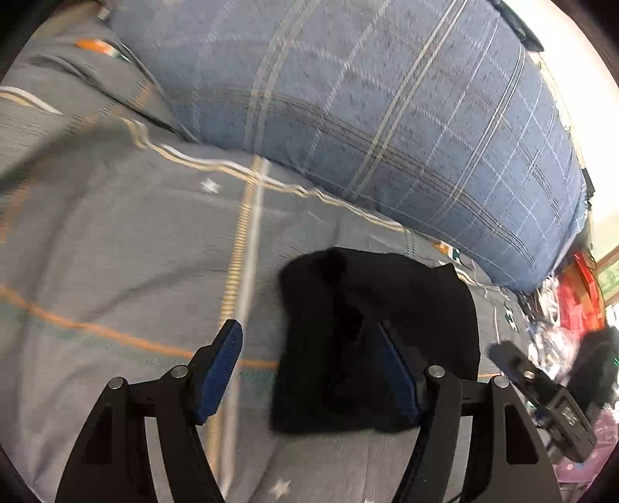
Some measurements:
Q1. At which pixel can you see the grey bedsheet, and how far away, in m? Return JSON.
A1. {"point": [116, 251], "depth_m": 0.151}

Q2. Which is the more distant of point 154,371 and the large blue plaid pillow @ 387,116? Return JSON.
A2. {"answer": "large blue plaid pillow @ 387,116"}

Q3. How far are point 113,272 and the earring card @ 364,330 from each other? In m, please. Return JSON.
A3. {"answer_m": null}

